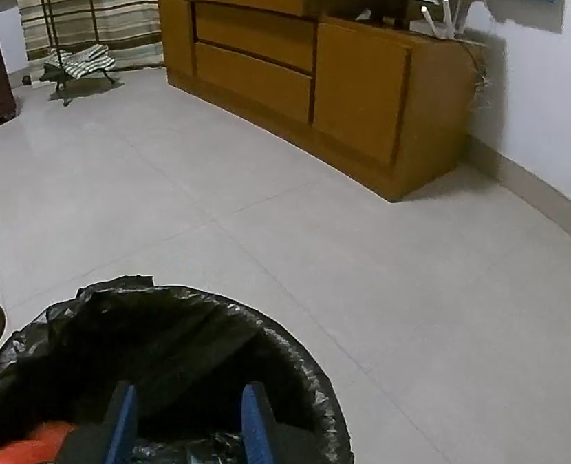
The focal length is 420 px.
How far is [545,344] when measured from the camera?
89.5cm

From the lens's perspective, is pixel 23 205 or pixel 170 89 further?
pixel 170 89

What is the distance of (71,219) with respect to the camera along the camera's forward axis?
1.131 metres

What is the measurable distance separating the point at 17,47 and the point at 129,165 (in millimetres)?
1565

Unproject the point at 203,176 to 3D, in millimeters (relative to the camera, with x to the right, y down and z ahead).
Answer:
(-256, -179, 1331)

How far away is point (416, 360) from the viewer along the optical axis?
837 mm

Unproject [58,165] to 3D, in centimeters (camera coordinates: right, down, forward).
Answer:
(-80.7, -26.5, 138.0)

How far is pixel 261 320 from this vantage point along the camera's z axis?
266 millimetres

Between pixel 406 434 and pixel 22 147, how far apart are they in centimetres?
171.3

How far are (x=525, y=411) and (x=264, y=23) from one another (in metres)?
1.335

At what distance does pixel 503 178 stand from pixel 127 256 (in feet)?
4.368

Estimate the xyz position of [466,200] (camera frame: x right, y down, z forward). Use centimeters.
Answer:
(61.6, -11.9, 134.2)

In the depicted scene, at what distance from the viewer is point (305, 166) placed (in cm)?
141.0

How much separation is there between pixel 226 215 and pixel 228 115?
2.305 ft

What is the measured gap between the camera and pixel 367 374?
80.5cm

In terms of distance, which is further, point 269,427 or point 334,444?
point 334,444

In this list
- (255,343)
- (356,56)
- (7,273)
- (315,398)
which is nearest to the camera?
(315,398)

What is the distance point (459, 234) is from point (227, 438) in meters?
1.079

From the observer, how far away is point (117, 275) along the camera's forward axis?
3.171 feet

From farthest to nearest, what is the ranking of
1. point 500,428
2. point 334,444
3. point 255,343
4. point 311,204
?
point 311,204
point 500,428
point 255,343
point 334,444

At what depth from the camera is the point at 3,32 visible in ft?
6.389

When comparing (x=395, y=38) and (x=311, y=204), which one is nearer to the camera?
(x=395, y=38)

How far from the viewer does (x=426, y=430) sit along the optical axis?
71.1cm
